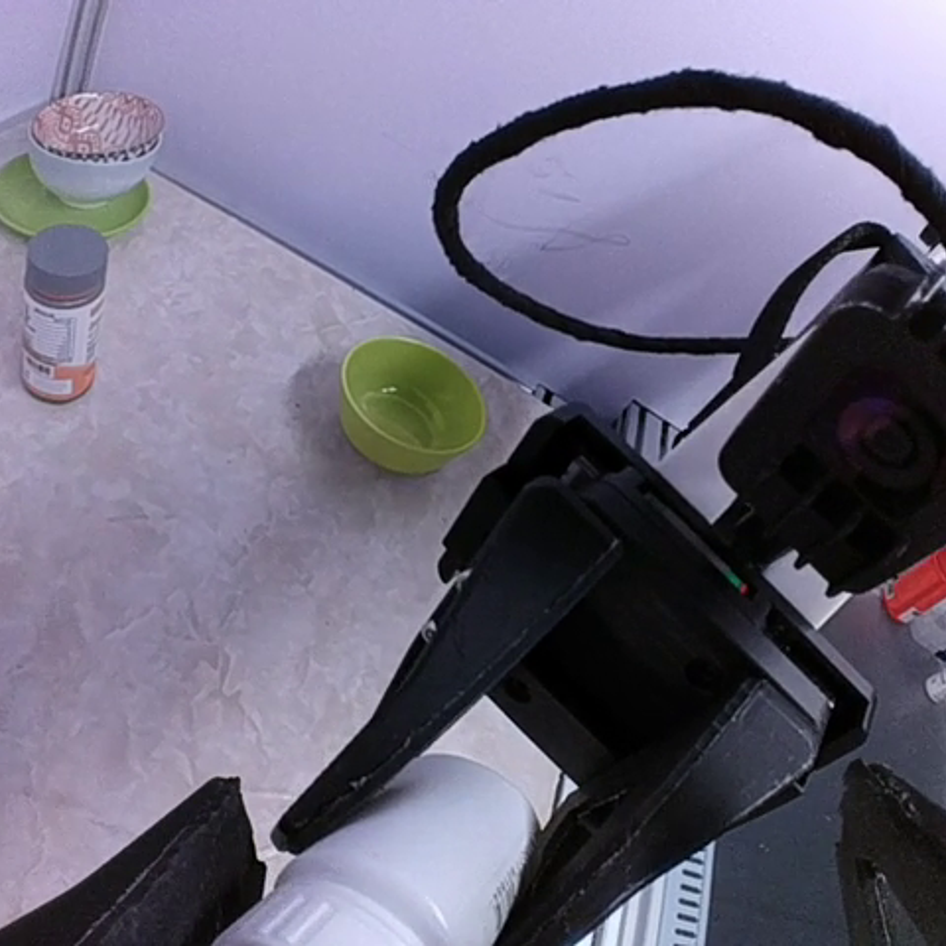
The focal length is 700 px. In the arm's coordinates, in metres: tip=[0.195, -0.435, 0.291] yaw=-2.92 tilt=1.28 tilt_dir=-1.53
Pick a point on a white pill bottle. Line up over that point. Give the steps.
White pill bottle: at (424, 872)
Going straight down, the gripper lands at: (511, 835)
Offset right in the picture: about -0.017 m
Offset up in the picture: about -0.010 m
Picture right, in the arm's axes = (cos(yaw), sin(yaw)) = (cos(-2.92), sin(-2.92)) = (-0.976, -0.220)
Picture up, in the arm's axes = (-sin(yaw), cos(yaw)) = (0.220, -0.976)
Move = offset right * picture right + offset up * picture up = -0.017 * (-0.976, -0.220) + (-0.010) * (0.220, -0.976) = (0.014, 0.013) m
Goal = tip + move = (0.195, -0.435) + (0.014, 0.013) = (0.209, -0.422) m
Distance to move = sqrt(0.014^2 + 0.013^2) = 0.019 m
Lined up to begin with (within 0.02 m)? 0.019 < 0.02, so yes
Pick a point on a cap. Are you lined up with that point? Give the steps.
Cap: at (66, 255)
Going straight down, the gripper lands at: (511, 835)
Offset right in the picture: about -0.212 m
Offset up in the picture: about 0.283 m
Picture right, in the arm's axes = (cos(yaw), sin(yaw)) = (cos(-2.92), sin(-2.92)) = (-0.976, -0.220)
Picture up, in the arm's axes = (-sin(yaw), cos(yaw)) = (0.220, -0.976)
Move = offset right * picture right + offset up * picture up = -0.212 * (-0.976, -0.220) + 0.283 * (0.220, -0.976) = (0.269, -0.230) m
Goal = tip + move = (0.195, -0.435) + (0.269, -0.230) = (0.464, -0.665) m
Distance to move = sqrt(0.269^2 + (-0.230)^2) = 0.354 m
Lined up (within 0.02 m)? 0.354 >= 0.02, so no
